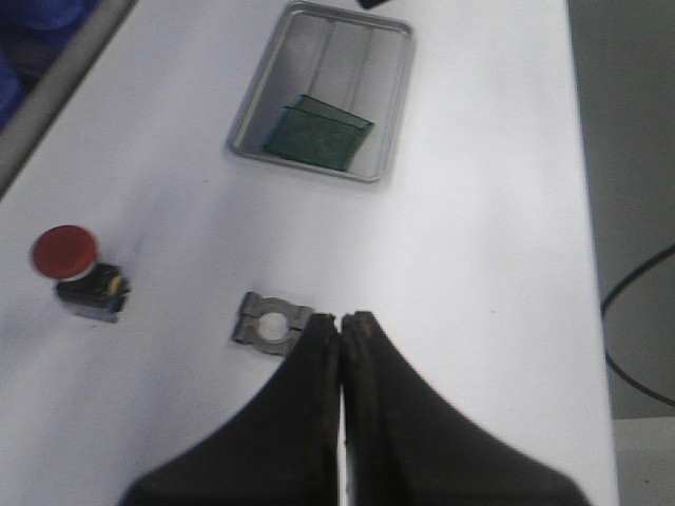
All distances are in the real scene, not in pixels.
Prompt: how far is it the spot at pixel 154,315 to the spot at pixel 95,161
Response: Around 16.3 cm

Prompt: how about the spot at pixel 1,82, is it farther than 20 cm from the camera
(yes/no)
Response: Yes

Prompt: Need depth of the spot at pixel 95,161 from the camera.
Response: Around 45.5 cm

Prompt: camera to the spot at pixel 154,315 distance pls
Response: Around 38.0 cm

